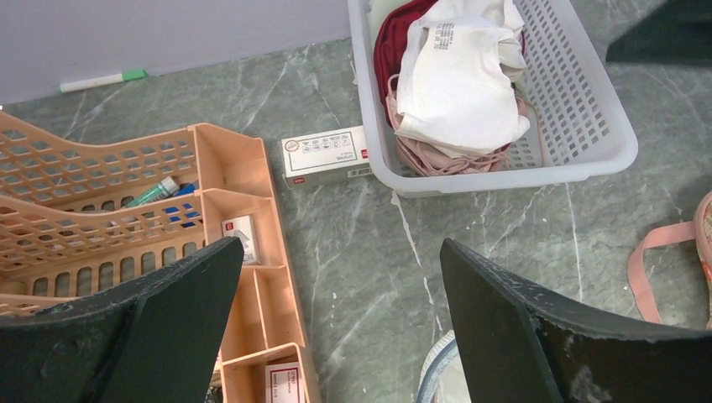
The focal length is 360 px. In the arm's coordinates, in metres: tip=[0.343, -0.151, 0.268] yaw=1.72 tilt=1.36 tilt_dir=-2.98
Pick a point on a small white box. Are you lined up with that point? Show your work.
Small white box: pixel (236, 226)
Spot straight below the gripper: (353, 333)
Offset right in the image ≈ -0.125 m
Offset up in the image ≈ 0.100 m
Image right, in the arm's axes = (cos(yaw), sin(yaw)) = (cos(1.72), sin(1.72)) = (-0.149, 0.989)
Image up, in the arm's axes = (-sin(yaw), cos(yaw)) = (-0.989, -0.149)
Move = offset right × image right + offset up × image up = -0.125 × (-0.149, 0.989) + 0.100 × (-0.989, -0.149) = (-0.080, -0.139) m
Target = tip + move = (0.343, -0.151) + (-0.080, -0.139) = (0.263, -0.290) m
Distance to move = √((-0.080)² + (-0.139)²) = 0.160 m
Lined up (within 0.02 m)? 0.160 ≥ 0.02, so no
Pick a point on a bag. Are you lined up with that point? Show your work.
Bag: pixel (695, 230)
Spot straight below the gripper: (353, 333)
Offset right in the image ≈ 0.359 m
Offset up in the image ≈ 0.101 m
Image right, in the arm's axes = (cos(yaw), sin(yaw)) = (cos(1.72), sin(1.72)) = (-0.149, 0.989)
Image up, in the arm's axes = (-sin(yaw), cos(yaw)) = (-0.989, -0.149)
Move = offset right × image right + offset up × image up = 0.359 × (-0.149, 0.989) + 0.101 × (-0.989, -0.149) = (-0.153, 0.340) m
Target = tip + move = (0.343, -0.151) + (-0.153, 0.340) = (0.190, 0.189) m
Distance to move = √((-0.153)² + 0.340²) = 0.373 m
Lined up (within 0.02 m)? 0.373 ≥ 0.02, so no
